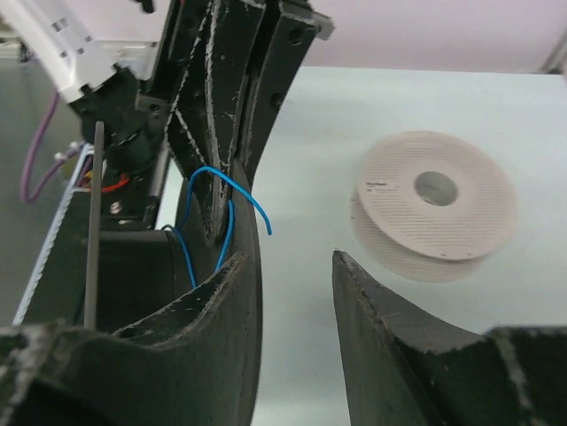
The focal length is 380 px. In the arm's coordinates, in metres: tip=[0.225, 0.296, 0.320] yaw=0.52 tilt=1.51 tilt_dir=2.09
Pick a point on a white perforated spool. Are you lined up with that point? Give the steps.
White perforated spool: pixel (454, 231)
Going straight down, the gripper lands at: (273, 400)
Gap right in the image ~ 0.203 m
Gap up in the image ~ 0.170 m
Image right, in the arm's axes = (cos(yaw), sin(yaw)) = (cos(0.52), sin(0.52)) = (0.868, 0.497)
Image up, in the arm's axes = (-sin(yaw), cos(yaw)) = (-0.497, 0.868)
Move = gap right * image right + gap up * image up = 0.203 * (0.868, 0.497) + 0.170 * (-0.497, 0.868) = (0.092, 0.248) m
Target = tip + move = (0.225, 0.296) + (0.092, 0.248) = (0.317, 0.544) m
Length of the move = sqrt(0.092**2 + 0.248**2) = 0.265 m
Lined up (within 0.02 m)? 0.265 >= 0.02, so no
